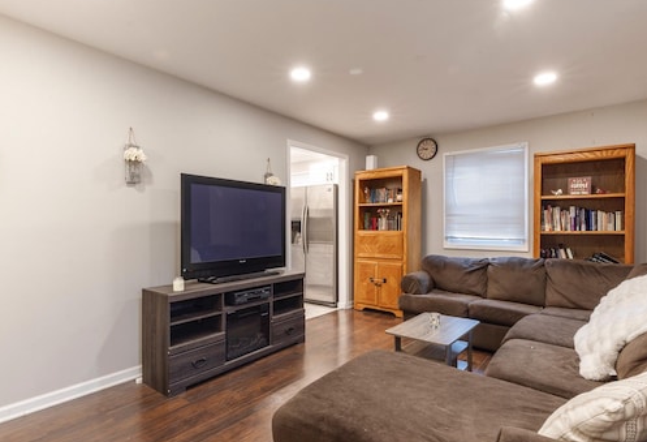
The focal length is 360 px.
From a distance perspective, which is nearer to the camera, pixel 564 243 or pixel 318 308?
pixel 564 243

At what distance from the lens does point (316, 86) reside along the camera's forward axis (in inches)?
134

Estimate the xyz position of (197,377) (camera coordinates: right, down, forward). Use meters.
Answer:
(-0.96, 1.18, 2.58)

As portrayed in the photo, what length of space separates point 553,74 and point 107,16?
3494 millimetres

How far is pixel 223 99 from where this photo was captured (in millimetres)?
3527

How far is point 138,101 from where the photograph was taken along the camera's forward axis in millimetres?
2828

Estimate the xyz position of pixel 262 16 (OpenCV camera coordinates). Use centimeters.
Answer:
(-39, -128, 227)

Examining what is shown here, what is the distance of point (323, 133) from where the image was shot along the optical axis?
16.1ft

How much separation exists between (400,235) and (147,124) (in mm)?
3319

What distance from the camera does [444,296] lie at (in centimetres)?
391

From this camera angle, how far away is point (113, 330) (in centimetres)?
261

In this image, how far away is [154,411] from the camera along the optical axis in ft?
7.30

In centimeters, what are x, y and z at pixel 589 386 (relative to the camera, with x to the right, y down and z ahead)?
(127, 80, 177)

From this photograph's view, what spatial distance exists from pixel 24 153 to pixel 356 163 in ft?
13.7

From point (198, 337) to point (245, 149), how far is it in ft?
6.47

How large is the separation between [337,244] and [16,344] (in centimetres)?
391

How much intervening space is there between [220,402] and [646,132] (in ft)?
15.9

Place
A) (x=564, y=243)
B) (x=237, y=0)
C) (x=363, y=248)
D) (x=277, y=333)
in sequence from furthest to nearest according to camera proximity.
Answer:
(x=363, y=248) → (x=564, y=243) → (x=277, y=333) → (x=237, y=0)

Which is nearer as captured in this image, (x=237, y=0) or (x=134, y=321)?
(x=237, y=0)

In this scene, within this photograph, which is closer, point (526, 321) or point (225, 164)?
point (526, 321)

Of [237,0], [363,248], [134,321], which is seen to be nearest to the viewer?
[237,0]

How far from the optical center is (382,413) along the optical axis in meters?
1.33

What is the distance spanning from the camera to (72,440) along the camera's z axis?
1877mm
